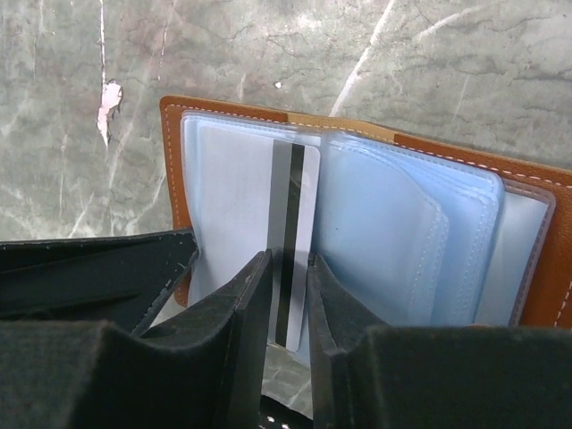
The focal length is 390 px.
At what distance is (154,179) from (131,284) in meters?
0.06

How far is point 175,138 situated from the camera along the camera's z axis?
0.17 meters

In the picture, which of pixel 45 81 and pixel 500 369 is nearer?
pixel 500 369

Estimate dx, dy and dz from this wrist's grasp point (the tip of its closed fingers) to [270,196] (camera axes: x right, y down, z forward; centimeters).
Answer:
(-0.7, -2.5, 0.1)

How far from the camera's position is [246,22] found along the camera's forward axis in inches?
5.60

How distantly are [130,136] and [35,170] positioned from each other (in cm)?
8.5

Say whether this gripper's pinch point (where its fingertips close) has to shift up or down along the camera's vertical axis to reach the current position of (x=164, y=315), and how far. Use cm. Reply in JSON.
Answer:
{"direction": "down", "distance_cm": 3.7}

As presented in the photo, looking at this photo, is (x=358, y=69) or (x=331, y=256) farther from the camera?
(x=331, y=256)

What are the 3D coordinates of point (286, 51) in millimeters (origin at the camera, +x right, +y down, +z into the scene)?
(0, -58, 138)

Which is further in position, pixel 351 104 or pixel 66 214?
pixel 66 214

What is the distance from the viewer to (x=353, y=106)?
0.13 metres

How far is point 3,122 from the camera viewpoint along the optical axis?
23.1 cm

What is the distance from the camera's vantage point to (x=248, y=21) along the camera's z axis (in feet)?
0.47

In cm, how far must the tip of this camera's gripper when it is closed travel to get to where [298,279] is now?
1.1

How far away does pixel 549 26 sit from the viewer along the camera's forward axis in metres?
0.10

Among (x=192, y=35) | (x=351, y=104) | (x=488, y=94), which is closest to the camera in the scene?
(x=488, y=94)

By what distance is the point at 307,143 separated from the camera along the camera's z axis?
0.14m

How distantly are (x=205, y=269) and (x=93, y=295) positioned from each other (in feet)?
0.17

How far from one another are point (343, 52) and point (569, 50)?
6.5 centimetres

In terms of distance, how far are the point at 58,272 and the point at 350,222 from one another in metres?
0.11

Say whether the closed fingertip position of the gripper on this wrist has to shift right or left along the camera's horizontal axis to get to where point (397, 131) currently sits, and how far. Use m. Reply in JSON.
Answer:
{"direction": "right", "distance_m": 0.036}

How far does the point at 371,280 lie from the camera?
142mm

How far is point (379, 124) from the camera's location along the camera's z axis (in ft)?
0.43

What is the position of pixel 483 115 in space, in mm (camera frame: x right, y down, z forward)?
(60, -30, 115)

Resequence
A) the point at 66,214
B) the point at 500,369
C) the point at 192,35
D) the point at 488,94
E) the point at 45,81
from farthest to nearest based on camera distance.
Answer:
the point at 66,214
the point at 45,81
the point at 192,35
the point at 488,94
the point at 500,369

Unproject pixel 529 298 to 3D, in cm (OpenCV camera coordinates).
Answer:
(7.6, 2.6, 11.8)

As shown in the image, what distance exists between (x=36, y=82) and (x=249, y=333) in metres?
0.19
